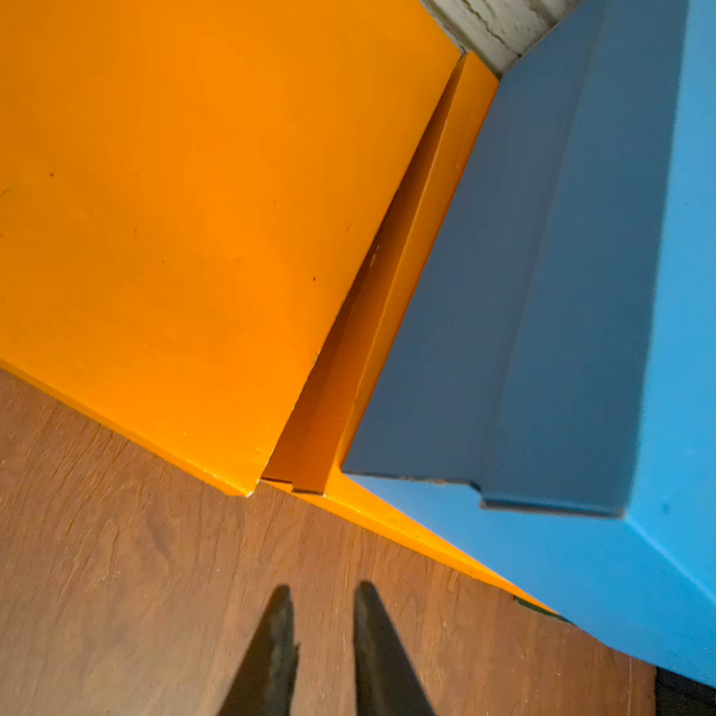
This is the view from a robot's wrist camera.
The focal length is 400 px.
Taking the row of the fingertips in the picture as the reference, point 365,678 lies below it.
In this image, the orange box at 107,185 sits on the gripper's left.
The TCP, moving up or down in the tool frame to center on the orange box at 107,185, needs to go 76 millimeters up.
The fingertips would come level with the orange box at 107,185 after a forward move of 121 millimeters.
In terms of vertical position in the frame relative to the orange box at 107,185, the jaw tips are further down.
